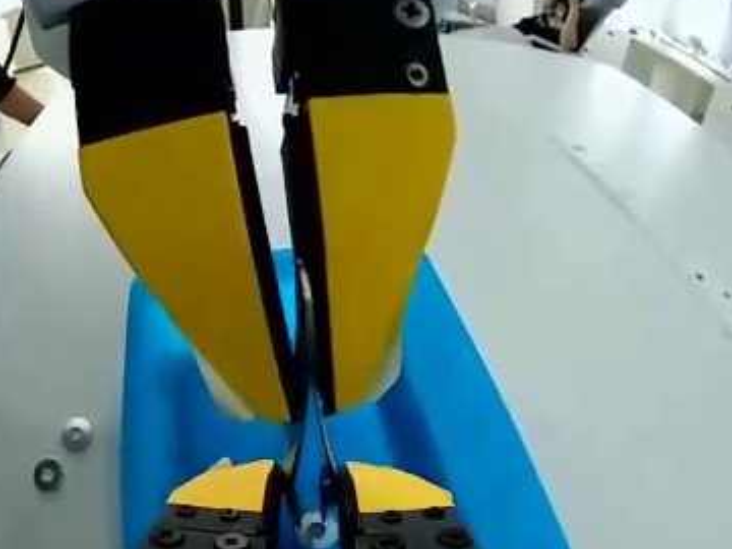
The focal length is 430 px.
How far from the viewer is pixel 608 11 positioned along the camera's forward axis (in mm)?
1605

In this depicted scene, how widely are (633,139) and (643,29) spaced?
2980 millimetres

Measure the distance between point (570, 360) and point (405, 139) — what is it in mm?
205

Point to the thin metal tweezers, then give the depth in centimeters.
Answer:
(301, 385), 6.6 centimeters

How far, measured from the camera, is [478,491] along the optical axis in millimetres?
138

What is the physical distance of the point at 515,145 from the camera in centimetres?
39.9

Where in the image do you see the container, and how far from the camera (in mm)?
(472, 446), 144 mm

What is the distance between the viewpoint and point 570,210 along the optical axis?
32.7 cm

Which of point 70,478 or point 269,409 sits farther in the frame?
point 70,478

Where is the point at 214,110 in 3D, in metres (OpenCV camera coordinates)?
(-0.018, -0.021, 0.049)

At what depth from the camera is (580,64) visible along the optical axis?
2.620 ft

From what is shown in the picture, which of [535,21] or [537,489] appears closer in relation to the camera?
[537,489]

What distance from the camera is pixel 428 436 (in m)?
0.170

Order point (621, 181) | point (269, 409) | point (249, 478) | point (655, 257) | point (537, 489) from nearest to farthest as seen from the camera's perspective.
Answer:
point (269, 409) → point (249, 478) → point (537, 489) → point (655, 257) → point (621, 181)

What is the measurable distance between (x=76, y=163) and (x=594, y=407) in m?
0.421

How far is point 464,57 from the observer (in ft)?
2.069

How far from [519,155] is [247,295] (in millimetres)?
385

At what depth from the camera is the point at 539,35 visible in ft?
6.148

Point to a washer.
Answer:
(316, 531)

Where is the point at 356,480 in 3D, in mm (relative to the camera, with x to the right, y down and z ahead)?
(-1, 49, 94)
